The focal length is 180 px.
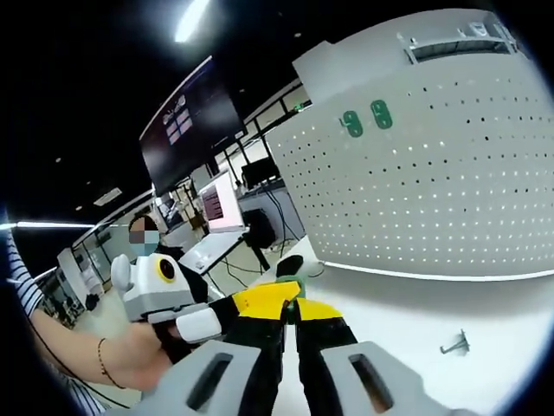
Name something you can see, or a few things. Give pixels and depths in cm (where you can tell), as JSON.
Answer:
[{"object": "table", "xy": [415, 321], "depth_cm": 21.2}, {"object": "small metal hook", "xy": [459, 345]}]

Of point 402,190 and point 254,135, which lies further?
point 254,135

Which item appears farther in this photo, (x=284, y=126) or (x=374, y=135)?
(x=284, y=126)

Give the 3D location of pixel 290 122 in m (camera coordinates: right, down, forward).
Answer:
(0.005, -0.181, 0.336)

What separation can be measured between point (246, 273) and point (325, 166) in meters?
2.13

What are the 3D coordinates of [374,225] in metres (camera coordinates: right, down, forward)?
(0.164, 0.024, 0.321)

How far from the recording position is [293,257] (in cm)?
55.9

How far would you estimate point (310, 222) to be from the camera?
44.8 centimetres

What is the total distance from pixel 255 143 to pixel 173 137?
4476mm

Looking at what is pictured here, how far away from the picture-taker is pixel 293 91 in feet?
10.95

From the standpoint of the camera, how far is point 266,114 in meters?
4.09

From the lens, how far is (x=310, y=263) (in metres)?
0.52

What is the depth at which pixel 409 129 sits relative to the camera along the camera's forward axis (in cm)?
19.7

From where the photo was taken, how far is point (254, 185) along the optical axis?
309.8 centimetres

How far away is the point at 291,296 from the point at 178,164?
0.73 m

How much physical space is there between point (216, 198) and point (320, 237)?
0.52 m

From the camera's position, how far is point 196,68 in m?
0.45

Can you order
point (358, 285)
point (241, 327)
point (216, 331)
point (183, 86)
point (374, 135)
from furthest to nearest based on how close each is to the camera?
point (183, 86) > point (358, 285) > point (374, 135) > point (216, 331) > point (241, 327)
